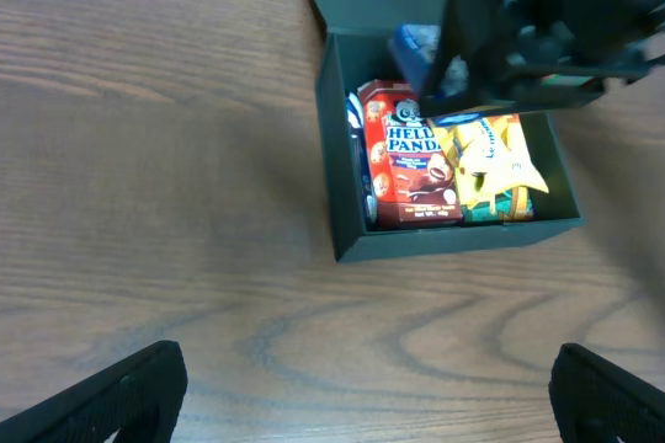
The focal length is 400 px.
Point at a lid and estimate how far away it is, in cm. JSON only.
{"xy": [352, 17], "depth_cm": 35.6}
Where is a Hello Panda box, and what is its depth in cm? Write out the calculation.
Location: (413, 171)
Opposite edges: (368, 160), (441, 148)
Size in the image = √((441 - 368)² + (160 - 148)²) = 74 px
Actual size ≈ 6.6 cm
Depth = focal length · actual size / size in the image = 400 · 6.6 / 74 = 35.7 cm
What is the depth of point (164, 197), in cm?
33.1
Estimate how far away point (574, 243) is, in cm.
42.6
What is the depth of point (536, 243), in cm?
39.4
